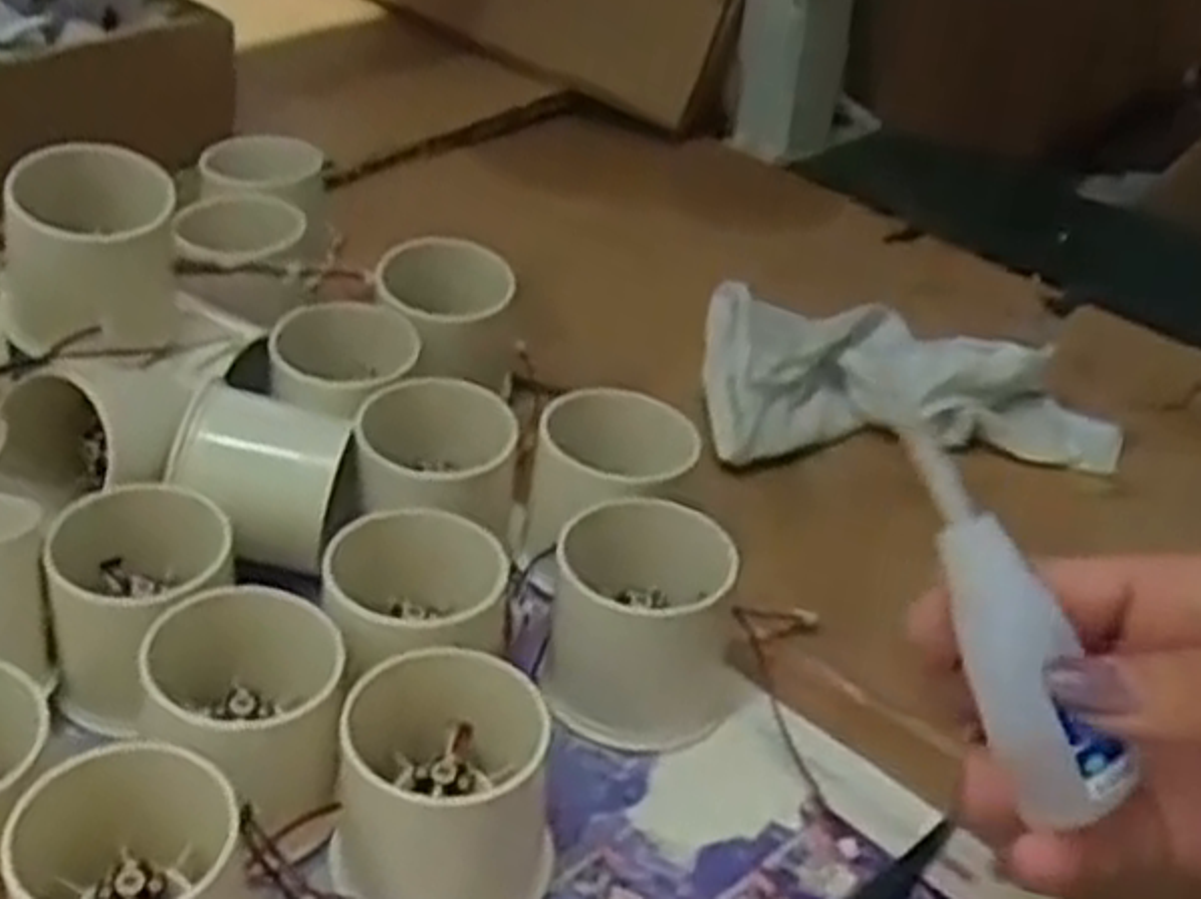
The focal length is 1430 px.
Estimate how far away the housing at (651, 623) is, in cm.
41.6
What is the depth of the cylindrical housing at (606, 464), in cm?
45.9
